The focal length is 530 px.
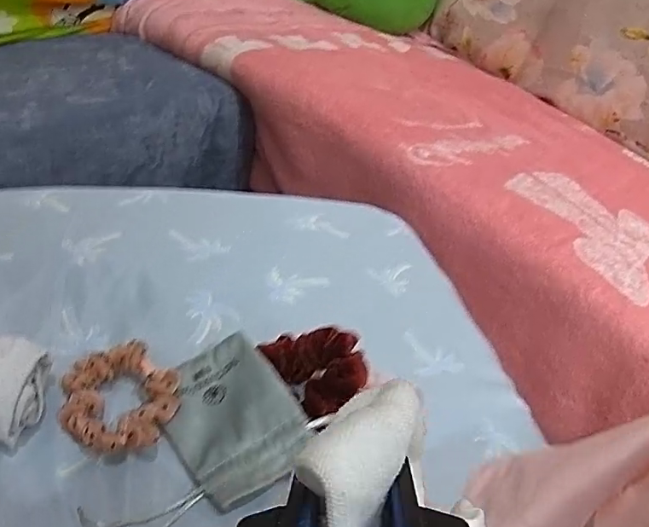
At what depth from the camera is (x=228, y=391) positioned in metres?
0.299

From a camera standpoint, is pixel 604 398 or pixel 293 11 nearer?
pixel 604 398

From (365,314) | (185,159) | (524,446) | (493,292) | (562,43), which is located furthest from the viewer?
(562,43)

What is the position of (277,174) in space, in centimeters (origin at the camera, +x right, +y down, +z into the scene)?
(-6.8, -13.0, 75.7)

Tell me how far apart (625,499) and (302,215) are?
403mm

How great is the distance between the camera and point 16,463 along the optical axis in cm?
23.5

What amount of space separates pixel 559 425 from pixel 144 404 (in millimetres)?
423

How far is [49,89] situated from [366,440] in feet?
2.459

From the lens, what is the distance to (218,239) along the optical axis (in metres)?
0.437

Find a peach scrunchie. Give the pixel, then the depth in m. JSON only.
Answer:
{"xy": [120, 404], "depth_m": 0.285}

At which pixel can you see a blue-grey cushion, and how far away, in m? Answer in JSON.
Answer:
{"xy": [5, 123], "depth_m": 0.545}

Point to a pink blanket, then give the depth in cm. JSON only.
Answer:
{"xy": [602, 208], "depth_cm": 64.1}

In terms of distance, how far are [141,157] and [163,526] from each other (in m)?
0.549

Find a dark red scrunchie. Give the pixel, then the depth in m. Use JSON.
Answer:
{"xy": [321, 361], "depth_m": 0.311}

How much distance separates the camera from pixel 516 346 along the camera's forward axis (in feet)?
1.714

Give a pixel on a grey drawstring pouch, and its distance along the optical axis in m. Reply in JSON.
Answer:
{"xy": [231, 417], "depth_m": 0.284}

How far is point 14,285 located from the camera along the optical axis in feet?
1.105

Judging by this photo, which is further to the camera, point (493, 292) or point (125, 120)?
point (125, 120)

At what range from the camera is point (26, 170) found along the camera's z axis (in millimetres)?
544

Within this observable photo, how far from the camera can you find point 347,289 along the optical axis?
16.85 inches

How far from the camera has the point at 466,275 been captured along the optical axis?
1.804 feet

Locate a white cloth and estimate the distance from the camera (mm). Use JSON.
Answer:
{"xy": [363, 455], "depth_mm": 95}

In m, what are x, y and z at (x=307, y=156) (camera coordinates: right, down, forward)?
(-0.023, -0.143, 0.693)
